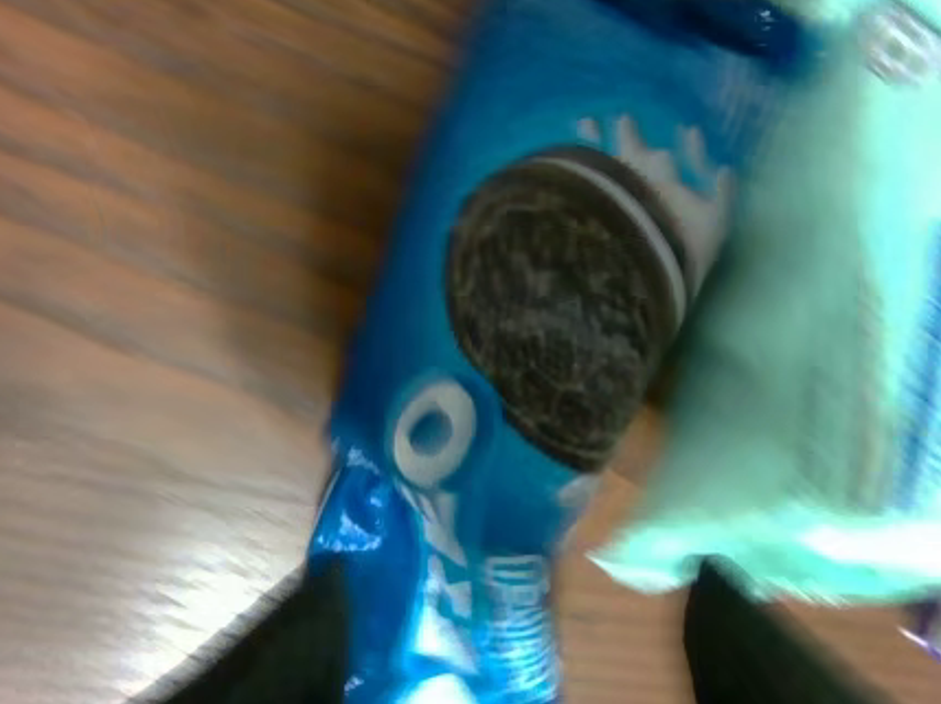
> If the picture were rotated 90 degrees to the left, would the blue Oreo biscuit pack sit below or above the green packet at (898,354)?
below
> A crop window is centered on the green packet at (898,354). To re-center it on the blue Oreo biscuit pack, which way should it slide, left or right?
left
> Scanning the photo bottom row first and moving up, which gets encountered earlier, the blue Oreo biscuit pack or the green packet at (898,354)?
the green packet
